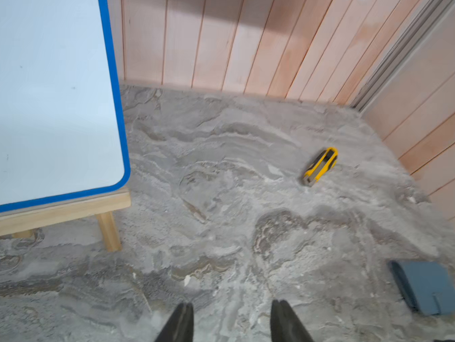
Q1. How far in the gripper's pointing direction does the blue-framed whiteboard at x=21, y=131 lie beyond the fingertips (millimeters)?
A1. 102

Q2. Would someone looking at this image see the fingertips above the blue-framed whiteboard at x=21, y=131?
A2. no

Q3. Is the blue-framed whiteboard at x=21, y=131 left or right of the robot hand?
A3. left

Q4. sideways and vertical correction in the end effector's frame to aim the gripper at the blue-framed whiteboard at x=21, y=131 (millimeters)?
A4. left: 155 / up: 43

